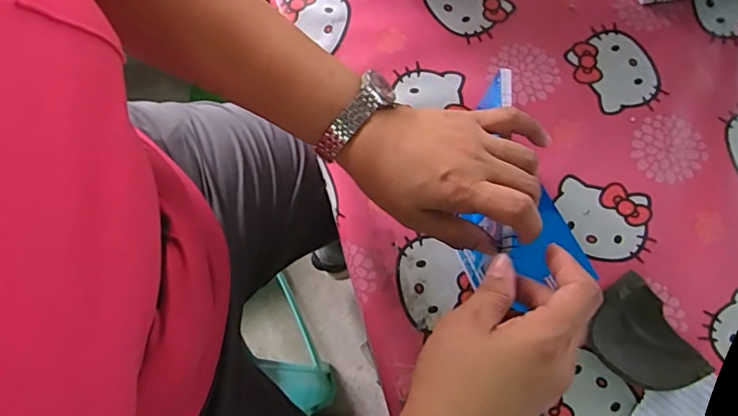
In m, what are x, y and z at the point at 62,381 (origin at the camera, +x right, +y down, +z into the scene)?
(-0.118, 0.067, 0.201)

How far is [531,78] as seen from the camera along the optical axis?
0.481 m

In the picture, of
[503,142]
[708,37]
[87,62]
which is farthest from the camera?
[708,37]

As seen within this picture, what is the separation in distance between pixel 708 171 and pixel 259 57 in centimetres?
39.6

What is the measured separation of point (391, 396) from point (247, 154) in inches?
10.22

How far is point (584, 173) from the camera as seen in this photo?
46.0 cm

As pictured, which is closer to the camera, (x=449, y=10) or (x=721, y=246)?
(x=721, y=246)

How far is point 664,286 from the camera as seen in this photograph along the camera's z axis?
1.420 ft

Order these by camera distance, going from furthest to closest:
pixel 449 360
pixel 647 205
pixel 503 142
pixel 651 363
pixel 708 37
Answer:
pixel 708 37 > pixel 647 205 > pixel 651 363 > pixel 503 142 > pixel 449 360

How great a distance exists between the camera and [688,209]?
1.479 ft

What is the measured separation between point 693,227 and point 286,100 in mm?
358

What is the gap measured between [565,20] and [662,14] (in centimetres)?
9.8

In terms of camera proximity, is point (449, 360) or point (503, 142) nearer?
point (449, 360)

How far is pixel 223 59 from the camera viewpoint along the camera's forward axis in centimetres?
32.1

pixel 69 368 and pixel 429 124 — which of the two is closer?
pixel 69 368

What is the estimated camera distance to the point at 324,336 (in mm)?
1116

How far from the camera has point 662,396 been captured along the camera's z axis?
0.405 meters

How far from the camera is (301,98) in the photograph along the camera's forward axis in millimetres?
328

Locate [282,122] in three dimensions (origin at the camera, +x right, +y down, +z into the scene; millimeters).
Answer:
(-58, -57, 348)

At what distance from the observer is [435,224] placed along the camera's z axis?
1.107 feet

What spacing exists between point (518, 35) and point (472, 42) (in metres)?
0.044

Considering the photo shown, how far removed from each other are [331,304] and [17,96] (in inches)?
37.85

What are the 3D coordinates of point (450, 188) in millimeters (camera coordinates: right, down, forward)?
(50, -12, 318)
